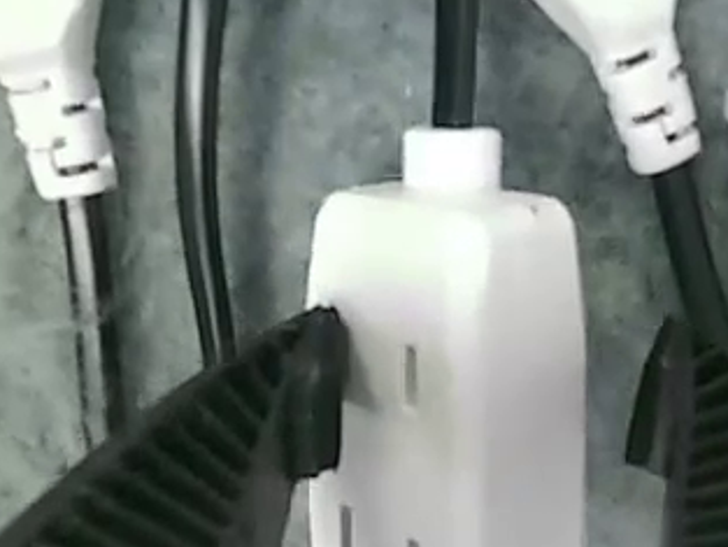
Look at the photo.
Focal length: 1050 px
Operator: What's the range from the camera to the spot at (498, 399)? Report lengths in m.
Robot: Approx. 0.121 m
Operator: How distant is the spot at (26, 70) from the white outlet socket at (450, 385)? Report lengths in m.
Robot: Approx. 0.065 m
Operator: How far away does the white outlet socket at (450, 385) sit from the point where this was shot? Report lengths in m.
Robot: Approx. 0.120 m
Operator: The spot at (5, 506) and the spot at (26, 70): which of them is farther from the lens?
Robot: The spot at (5, 506)
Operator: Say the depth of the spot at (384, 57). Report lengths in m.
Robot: Approx. 0.137 m
